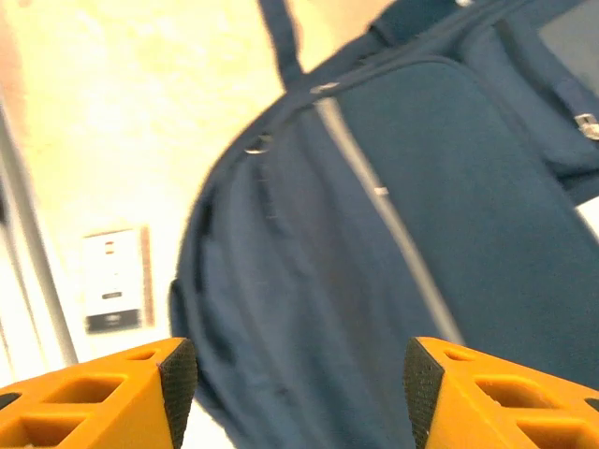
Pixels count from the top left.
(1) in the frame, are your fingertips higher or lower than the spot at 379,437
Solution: In the frame, the fingertips appear higher than the spot at 379,437.
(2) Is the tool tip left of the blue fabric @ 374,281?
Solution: Yes
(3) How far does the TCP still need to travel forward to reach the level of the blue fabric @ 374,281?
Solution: 9.2 centimetres or so.
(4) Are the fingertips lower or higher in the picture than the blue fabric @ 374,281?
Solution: The fingertips are lower in the picture.
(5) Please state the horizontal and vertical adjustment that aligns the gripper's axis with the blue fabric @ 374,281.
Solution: You'd move 3.9 centimetres right and 4.3 centimetres down.
